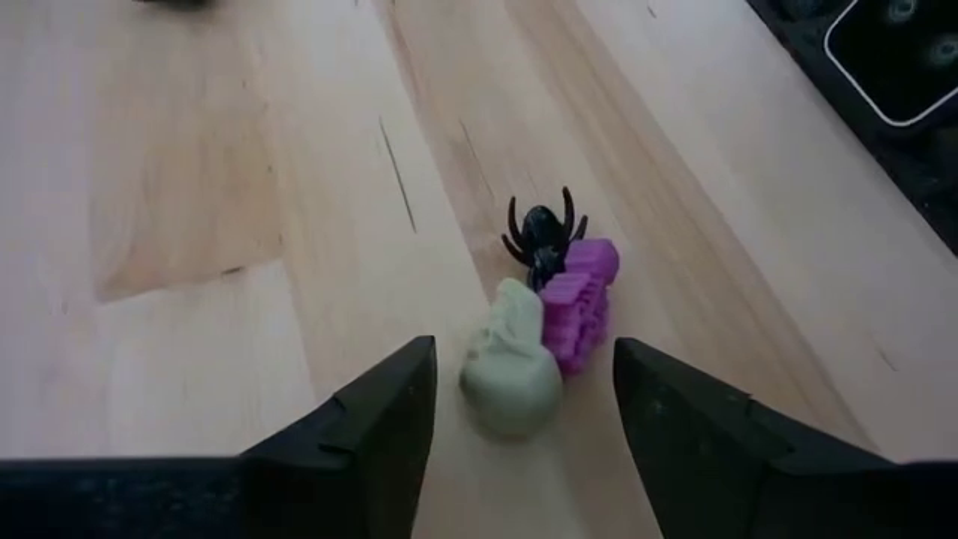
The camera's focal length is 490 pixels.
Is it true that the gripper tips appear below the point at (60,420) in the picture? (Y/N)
N
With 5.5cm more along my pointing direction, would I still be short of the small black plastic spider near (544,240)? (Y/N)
N
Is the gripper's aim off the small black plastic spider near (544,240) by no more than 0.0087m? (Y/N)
N
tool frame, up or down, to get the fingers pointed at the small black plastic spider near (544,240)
up
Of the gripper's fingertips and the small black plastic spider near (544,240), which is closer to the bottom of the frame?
the gripper's fingertips
